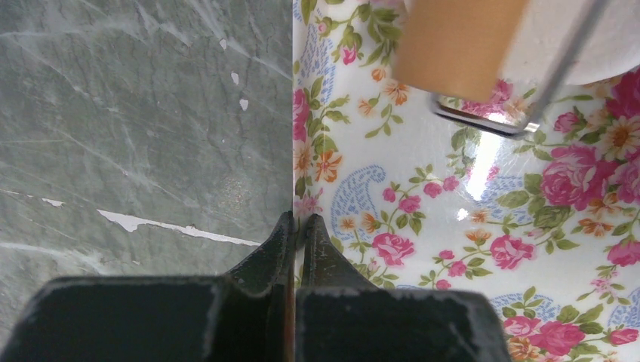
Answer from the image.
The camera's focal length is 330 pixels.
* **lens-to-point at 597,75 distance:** 113 millimeters
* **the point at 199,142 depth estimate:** 145 millimeters
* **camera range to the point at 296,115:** 121 millimeters
